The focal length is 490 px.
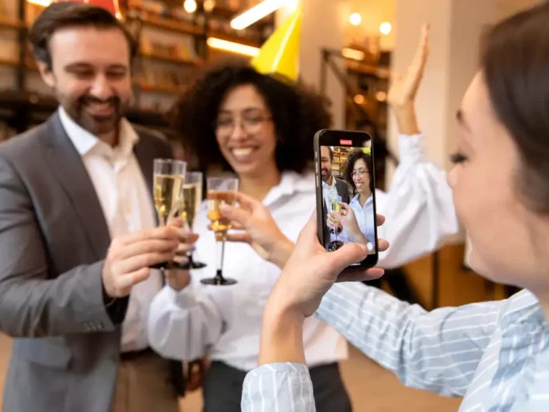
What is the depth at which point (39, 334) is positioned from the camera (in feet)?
3.84

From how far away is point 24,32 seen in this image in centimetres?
468

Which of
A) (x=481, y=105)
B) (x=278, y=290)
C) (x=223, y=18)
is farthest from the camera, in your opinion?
(x=223, y=18)

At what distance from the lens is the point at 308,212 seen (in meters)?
1.50

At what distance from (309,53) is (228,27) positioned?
4.18ft

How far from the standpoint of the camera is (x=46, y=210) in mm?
1273

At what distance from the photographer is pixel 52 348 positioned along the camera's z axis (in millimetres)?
1273

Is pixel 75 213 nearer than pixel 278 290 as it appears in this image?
No

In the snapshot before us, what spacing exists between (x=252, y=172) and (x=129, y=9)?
4.44m

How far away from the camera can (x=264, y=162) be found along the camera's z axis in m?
1.56

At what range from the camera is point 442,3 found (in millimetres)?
4410

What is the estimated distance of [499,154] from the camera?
1.92ft

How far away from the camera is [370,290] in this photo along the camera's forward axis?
1.11 meters

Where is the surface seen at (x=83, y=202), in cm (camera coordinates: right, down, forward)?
(-53, -1, 134)

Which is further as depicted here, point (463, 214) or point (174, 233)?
point (174, 233)

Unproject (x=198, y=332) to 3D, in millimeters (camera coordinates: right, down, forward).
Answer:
(-216, 359, 1377)

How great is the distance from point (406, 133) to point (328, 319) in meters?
0.69

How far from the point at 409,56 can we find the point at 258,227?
3.98 m

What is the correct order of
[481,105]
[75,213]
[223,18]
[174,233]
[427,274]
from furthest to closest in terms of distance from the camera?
[223,18]
[427,274]
[75,213]
[174,233]
[481,105]

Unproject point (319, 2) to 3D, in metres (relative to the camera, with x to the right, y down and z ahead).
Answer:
(0.52, -2.35, 5.64)

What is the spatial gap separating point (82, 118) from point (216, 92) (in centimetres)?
43

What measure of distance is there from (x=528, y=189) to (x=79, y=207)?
113 centimetres
